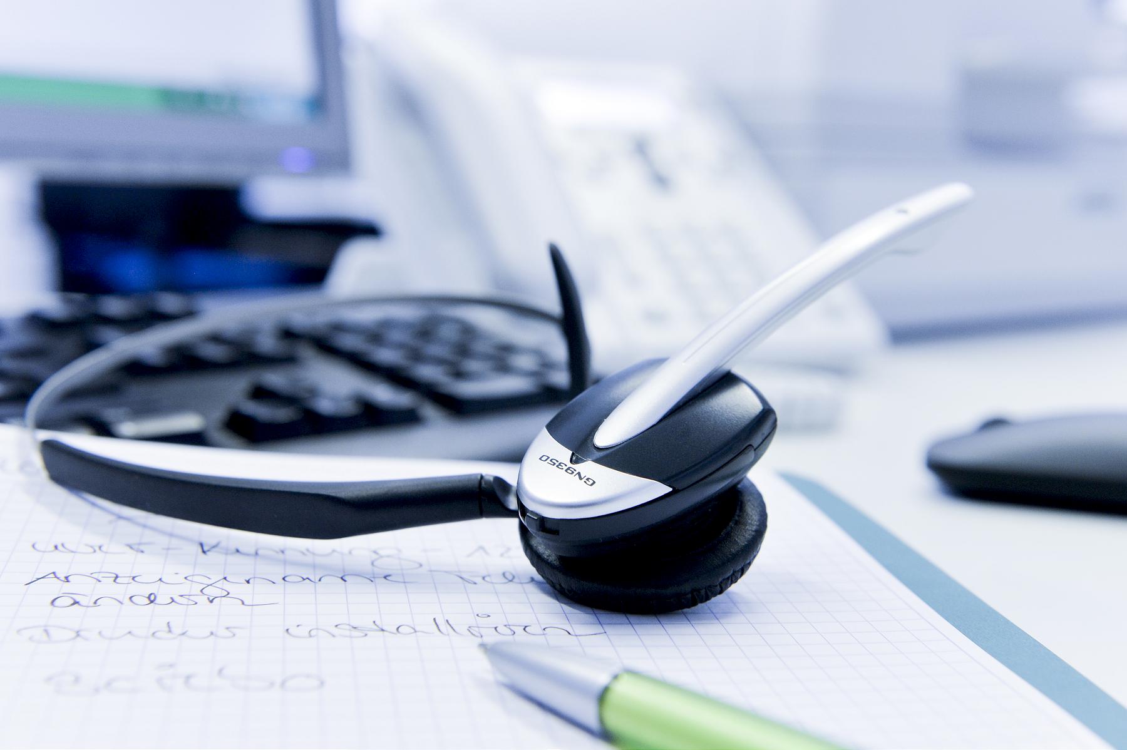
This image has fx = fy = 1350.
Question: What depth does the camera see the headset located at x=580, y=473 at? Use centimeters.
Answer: Estimated at 26.9 cm.

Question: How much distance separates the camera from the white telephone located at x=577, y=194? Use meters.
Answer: The camera is 0.562 m from the white telephone located at x=577, y=194.

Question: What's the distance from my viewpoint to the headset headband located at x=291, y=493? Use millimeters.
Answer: About 284 mm.

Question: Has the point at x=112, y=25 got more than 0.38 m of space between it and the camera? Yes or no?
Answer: Yes

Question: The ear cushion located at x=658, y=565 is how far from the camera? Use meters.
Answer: Roughly 0.275 m.

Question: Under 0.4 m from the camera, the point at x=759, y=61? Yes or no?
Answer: No

